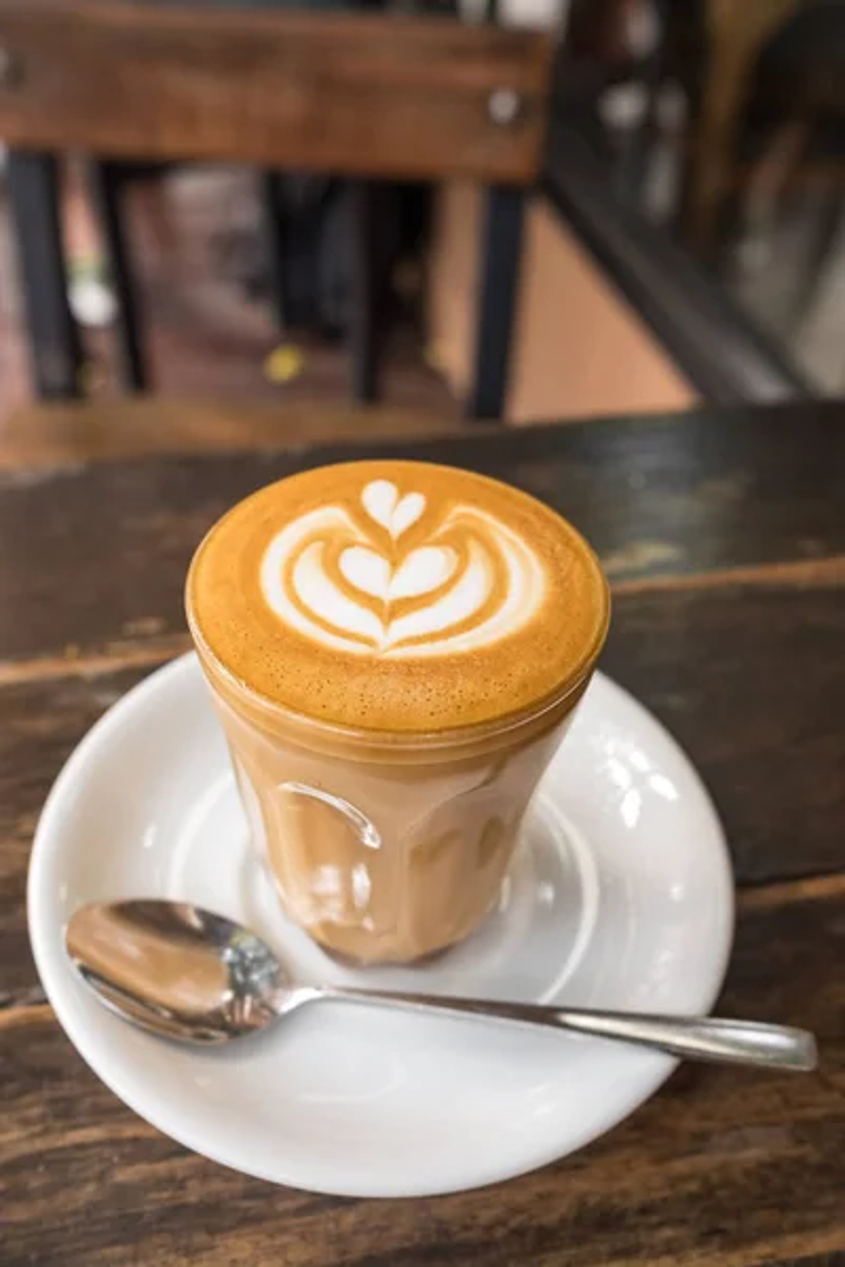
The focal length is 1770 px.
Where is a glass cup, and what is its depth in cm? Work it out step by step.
Position in the image: (387, 809)
Opposite edges: (248, 818), (531, 792)
Span in pixels = √((531 - 248)² + (818 - 792)²) = 284 px
Real span ≈ 5.2 cm
Distance = focal length · real span / span in pixels = 1770 · 5.2 / 284 = 32.4 cm
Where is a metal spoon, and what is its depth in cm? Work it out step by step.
Position in the image: (256, 991)
Opposite edges: (72, 953), (814, 1054)
Span in pixels = √((814 - 72)² + (1054 - 953)²) = 749 px
Real span ≈ 13.9 cm
Distance = focal length · real span / span in pixels = 1770 · 13.9 / 749 = 32.8 cm
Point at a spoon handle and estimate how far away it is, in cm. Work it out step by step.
Position in the image: (628, 1029)
Opposite edges: (315, 991), (814, 1050)
Span in pixels = √((814 - 315)² + (1050 - 991)²) = 502 px
Real span ≈ 9.1 cm
Distance = focal length · real span / span in pixels = 1770 · 9.1 / 502 = 32.1 cm
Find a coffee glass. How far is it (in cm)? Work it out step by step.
Position in the image: (393, 691)
Opposite edges: (381, 961), (402, 463)
Span in pixels = √((402 - 381)² + (961 - 463)²) = 498 px
Real span ≈ 9.0 cm
Distance = focal length · real span / span in pixels = 1770 · 9.0 / 498 = 32.0 cm
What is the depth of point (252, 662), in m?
0.302
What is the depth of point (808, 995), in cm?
34.8
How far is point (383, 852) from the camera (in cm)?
32.8
